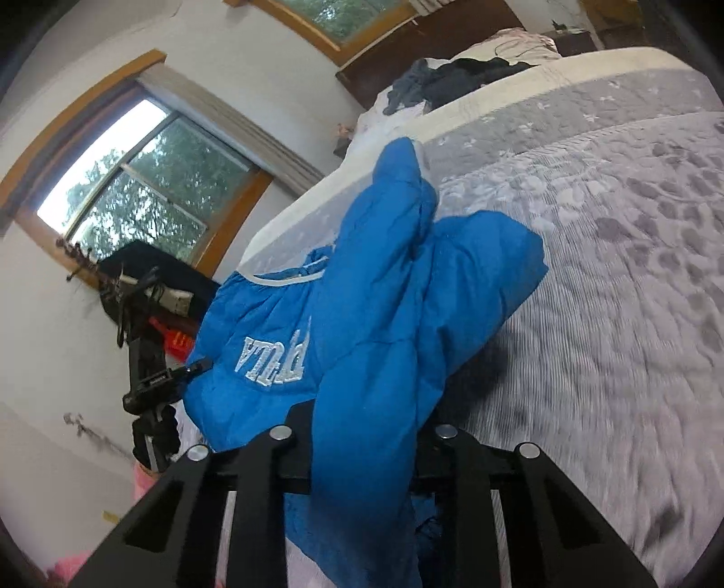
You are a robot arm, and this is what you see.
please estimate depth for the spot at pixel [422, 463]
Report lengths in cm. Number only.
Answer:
7.0
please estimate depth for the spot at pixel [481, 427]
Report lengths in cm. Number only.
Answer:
15.9
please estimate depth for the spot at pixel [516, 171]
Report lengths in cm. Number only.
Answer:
23.1
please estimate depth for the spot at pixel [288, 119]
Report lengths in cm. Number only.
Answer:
206.7
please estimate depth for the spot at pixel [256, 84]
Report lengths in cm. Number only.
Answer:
177.9
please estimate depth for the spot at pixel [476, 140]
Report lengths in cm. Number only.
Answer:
30.2
